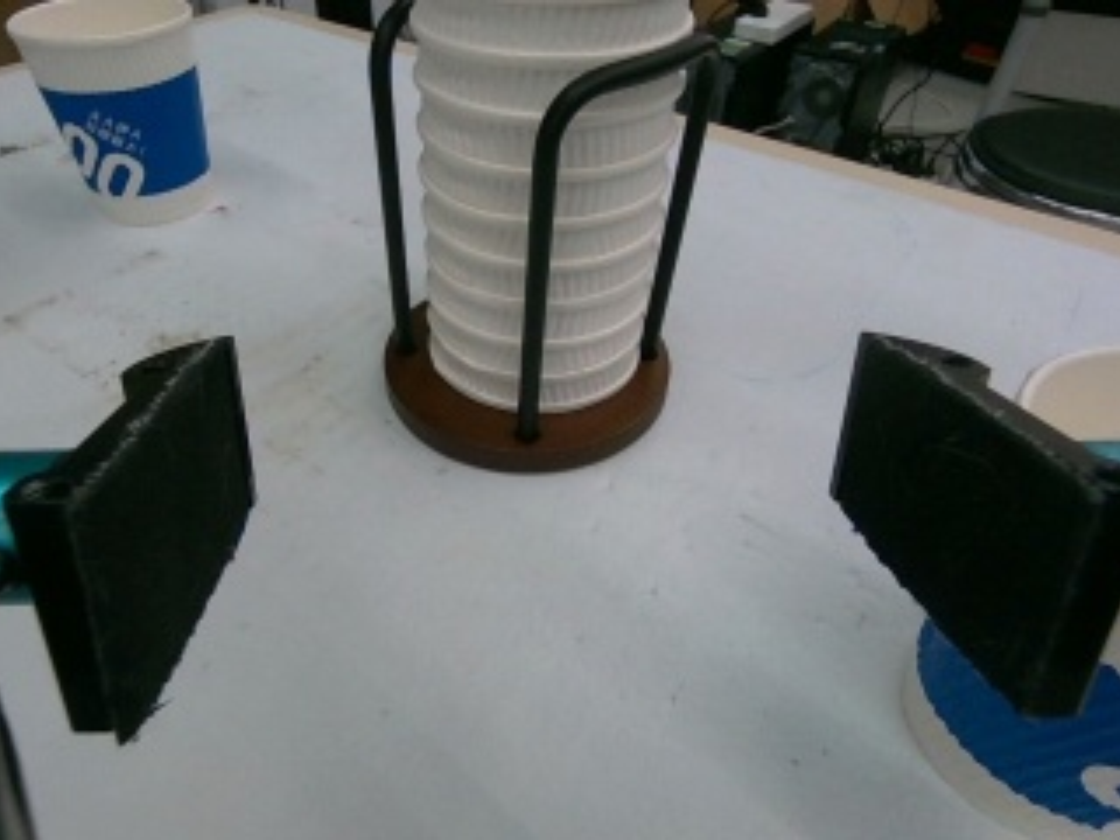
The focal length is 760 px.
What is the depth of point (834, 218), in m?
0.388
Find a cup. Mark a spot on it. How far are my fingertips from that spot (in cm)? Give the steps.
Where the fingertips would meet: at (542, 463), depth: about 11.2 cm
Cup: at (103, 47), depth: about 32.0 cm
Ahead = object depth - fingertip depth = 32.0 - 11.2 = 20.8 cm
Right of the fingertips: about -16.9 cm
Down from the fingertips: about -16.4 cm
Total distance = sqrt(ahead^2 + right^2 + down^2) = sqrt(20.8^2 + (-16.9)^2 + (-16.4)^2) = 31.4 cm
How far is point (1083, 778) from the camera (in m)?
0.149
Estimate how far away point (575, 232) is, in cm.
21.7
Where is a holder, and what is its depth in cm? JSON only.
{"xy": [495, 439], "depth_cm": 25.3}
